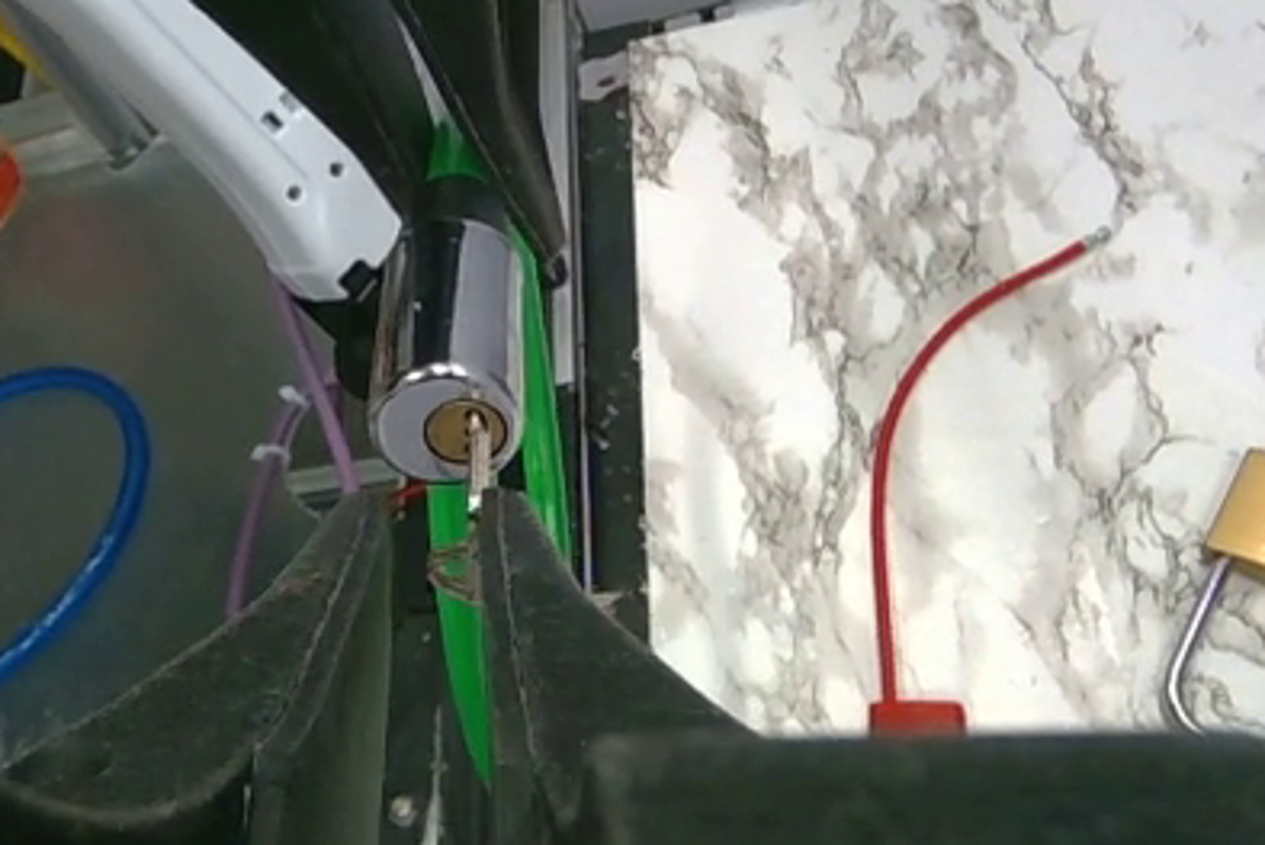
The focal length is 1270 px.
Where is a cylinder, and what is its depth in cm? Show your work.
Pixel: (447, 361)
Endpoints: (380, 329), (521, 329)
Apparent span = 521 - 380 = 141 px
Real span ≈ 2.0 cm
Depth = focal length · real span / apparent span = 1270 · 2.0 / 141 = 18.0 cm
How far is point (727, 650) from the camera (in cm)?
50.7
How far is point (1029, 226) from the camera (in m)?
0.568
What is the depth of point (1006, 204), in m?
0.579
